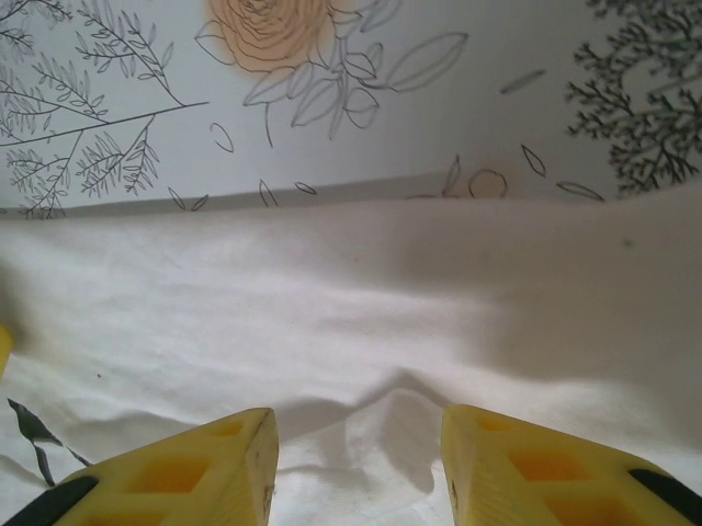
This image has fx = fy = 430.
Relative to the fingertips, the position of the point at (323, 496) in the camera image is lower.
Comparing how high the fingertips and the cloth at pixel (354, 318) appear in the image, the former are lower.
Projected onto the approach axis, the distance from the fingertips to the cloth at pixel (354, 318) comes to 3.9 cm.
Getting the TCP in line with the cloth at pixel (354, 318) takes 0.1 cm to the left and 0.3 cm up.
